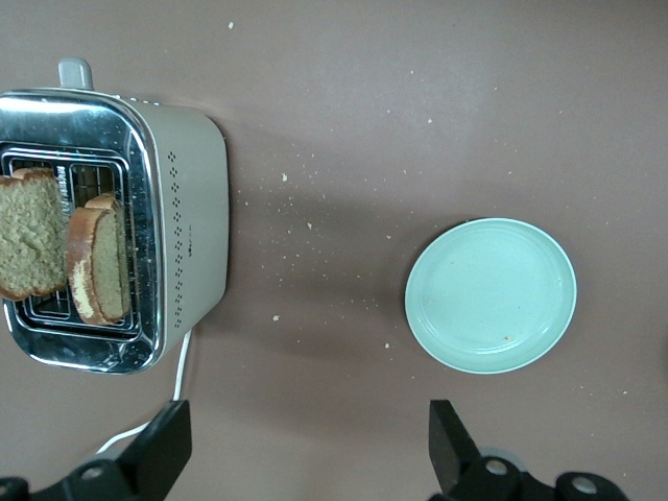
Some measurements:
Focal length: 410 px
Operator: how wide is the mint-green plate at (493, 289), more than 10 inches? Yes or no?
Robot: no
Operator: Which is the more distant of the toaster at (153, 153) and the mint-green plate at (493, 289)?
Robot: the mint-green plate
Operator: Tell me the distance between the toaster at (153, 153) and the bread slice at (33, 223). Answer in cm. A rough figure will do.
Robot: ~12 centimeters
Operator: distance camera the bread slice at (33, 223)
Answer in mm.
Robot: ~334 millimeters
